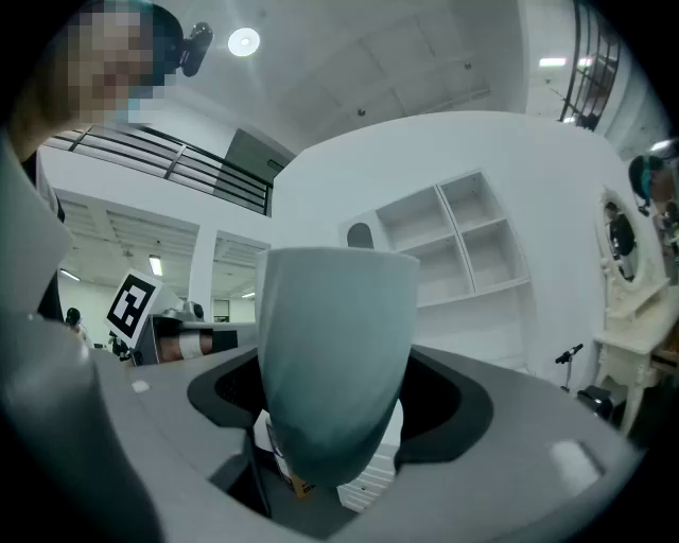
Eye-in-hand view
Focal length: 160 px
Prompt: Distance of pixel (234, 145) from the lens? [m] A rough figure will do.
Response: Its depth is about 2.5 m.

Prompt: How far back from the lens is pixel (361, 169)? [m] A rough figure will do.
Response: Pixel (361, 169) sits about 1.4 m away.

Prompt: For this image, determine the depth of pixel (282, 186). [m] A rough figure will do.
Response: Pixel (282, 186) sits about 2.3 m away.

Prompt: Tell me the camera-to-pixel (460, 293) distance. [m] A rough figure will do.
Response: I'd say 0.8 m.

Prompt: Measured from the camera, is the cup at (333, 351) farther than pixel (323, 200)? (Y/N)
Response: N

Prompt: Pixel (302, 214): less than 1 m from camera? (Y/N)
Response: N

